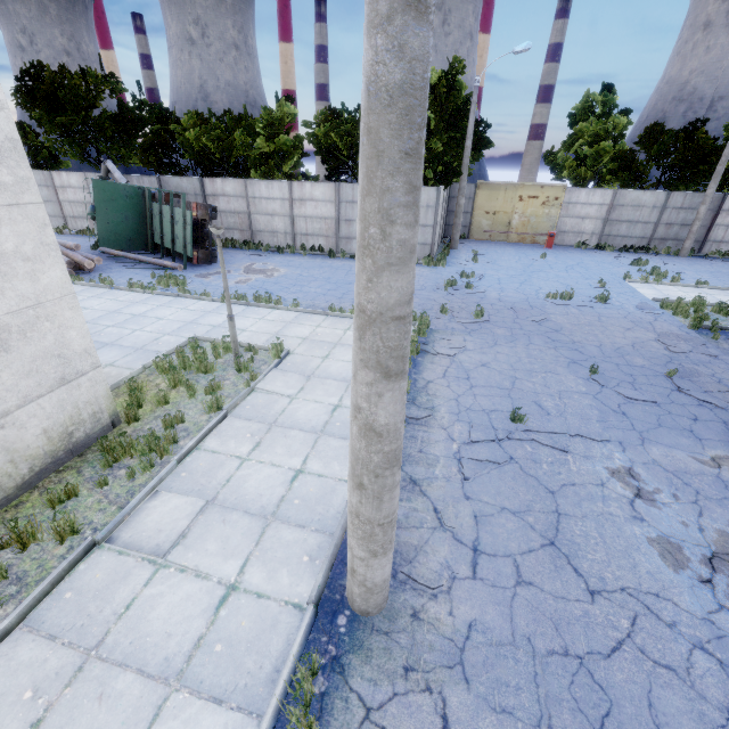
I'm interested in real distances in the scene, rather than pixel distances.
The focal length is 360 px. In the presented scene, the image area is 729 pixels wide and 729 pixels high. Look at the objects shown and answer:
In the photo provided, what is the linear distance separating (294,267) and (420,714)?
17.6m

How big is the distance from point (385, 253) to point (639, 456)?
7.01 m

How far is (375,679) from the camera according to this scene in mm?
3662

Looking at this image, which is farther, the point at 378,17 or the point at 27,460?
the point at 27,460

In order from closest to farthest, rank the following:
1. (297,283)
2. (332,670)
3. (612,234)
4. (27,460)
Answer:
(332,670) → (27,460) → (297,283) → (612,234)

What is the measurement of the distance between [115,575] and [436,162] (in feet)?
75.7

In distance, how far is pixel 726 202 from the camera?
74.1ft

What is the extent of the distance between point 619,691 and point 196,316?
41.9 feet

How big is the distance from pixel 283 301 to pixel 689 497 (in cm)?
1230

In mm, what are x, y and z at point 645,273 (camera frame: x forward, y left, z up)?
(19062, -14684, 4736)

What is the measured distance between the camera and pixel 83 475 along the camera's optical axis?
233 inches

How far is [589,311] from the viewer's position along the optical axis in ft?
44.9

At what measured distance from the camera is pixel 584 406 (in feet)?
26.5

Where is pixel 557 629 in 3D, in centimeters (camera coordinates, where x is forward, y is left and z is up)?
(411, -218, -299)

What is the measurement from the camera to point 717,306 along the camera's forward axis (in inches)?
545

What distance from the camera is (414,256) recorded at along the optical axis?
2393 millimetres

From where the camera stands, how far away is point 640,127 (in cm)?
7806

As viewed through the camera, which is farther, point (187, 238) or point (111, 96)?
point (111, 96)

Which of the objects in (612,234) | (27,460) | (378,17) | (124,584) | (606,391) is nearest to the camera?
(378,17)

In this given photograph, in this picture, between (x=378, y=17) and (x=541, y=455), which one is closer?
(x=378, y=17)

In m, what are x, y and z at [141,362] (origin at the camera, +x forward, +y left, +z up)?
(9.26, 5.66, 0.04)

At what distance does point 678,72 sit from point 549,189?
81752 millimetres

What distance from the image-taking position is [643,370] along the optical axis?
379 inches
